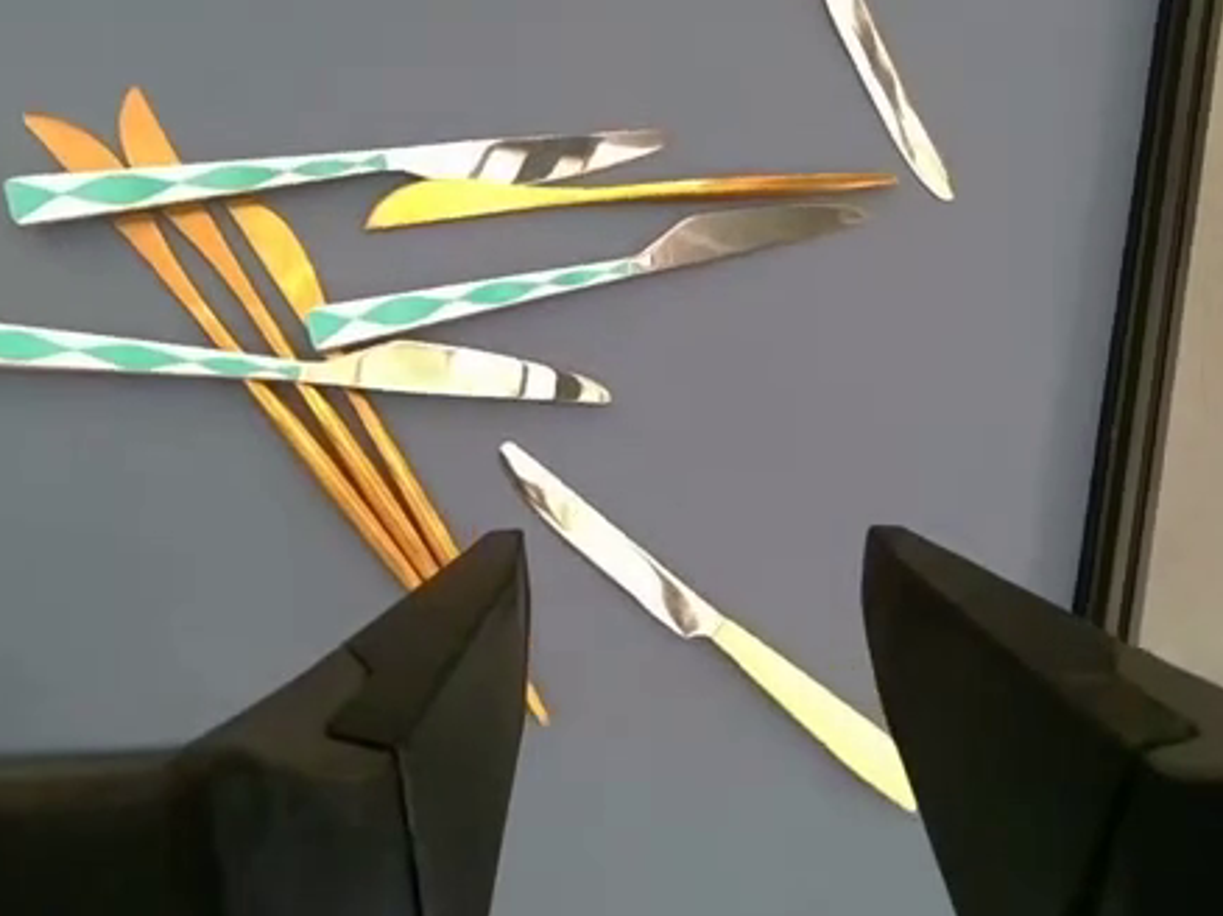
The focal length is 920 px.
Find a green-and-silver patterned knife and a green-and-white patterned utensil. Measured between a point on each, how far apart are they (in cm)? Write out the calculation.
Green-and-silver patterned knife: at (713, 235), depth ≈ 36.2 cm
Green-and-white patterned utensil: at (529, 157), depth ≈ 34.3 cm
Difference across the image ≈ 7.6 cm
Depth difference = 36.2 − 34.3 = 1.9 cm
Straight-line distance = √(difference across the image² + depth difference²) = √(7.6² + 1.9²) = 7.8 cm
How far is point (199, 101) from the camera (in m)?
0.311
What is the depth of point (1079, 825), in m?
0.065
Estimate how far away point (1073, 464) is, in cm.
40.5
